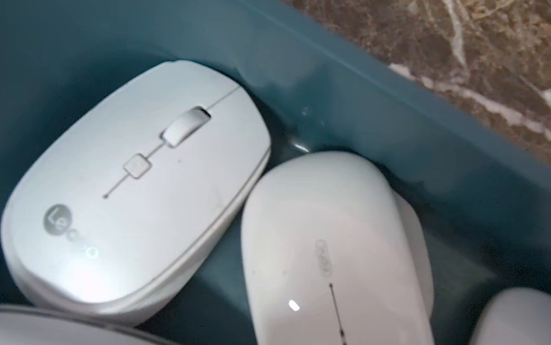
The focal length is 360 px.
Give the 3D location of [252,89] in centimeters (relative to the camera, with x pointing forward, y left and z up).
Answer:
(13.9, 0.7, 2.8)

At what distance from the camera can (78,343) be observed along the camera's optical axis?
0.382 feet

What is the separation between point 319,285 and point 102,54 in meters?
0.101

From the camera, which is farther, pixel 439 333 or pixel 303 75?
pixel 439 333

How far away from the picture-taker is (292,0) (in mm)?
163

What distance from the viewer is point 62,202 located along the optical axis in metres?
0.128

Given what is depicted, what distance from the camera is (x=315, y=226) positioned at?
11.5cm

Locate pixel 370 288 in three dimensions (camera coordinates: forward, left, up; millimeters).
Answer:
(108, -31, -35)

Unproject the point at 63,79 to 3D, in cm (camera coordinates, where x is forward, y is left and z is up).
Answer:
(13.7, 6.5, 2.7)

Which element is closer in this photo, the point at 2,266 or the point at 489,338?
the point at 489,338

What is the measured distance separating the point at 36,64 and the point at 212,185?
0.193 feet

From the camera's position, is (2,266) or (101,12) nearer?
(101,12)

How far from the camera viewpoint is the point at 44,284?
4.96 inches

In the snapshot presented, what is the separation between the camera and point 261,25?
0.096 m

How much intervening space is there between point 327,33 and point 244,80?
2.05 inches

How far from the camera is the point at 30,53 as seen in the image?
12.5 centimetres

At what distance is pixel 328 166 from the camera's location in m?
0.124

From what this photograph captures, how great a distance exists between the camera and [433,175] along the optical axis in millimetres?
106

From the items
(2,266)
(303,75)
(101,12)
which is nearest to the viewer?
(303,75)

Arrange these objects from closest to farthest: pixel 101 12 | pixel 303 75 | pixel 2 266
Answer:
pixel 303 75 → pixel 101 12 → pixel 2 266

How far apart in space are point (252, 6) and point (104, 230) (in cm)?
7.9

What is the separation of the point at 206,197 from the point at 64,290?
0.048m

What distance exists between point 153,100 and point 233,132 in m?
0.029
